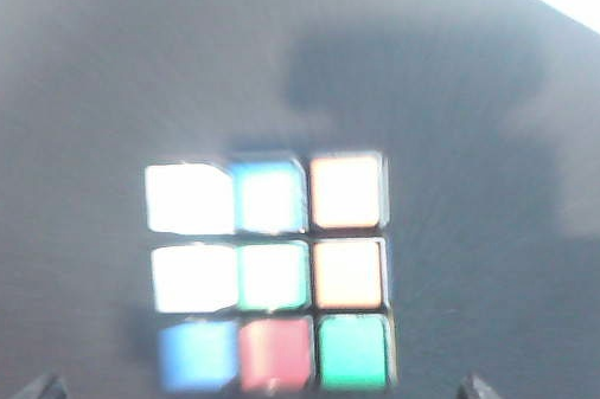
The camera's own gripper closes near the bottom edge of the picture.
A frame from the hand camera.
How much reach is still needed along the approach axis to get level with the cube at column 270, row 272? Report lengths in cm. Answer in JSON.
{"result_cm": 4.4}
